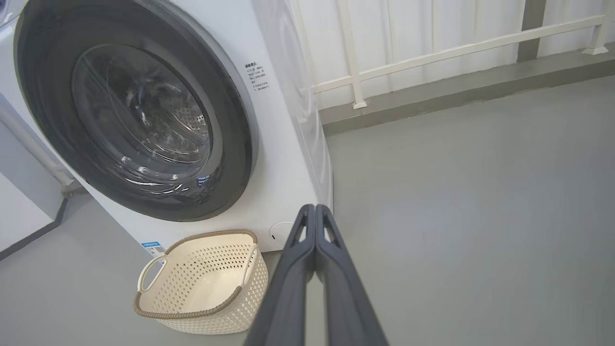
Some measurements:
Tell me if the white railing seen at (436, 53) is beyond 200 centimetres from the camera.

No

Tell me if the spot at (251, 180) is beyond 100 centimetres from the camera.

No

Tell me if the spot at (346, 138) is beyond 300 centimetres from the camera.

No

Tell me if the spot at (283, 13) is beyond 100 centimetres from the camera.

No

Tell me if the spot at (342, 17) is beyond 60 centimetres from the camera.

Yes

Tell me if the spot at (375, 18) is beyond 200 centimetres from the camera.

No

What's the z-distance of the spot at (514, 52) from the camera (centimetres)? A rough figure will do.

113 centimetres

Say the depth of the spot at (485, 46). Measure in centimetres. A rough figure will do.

107 centimetres

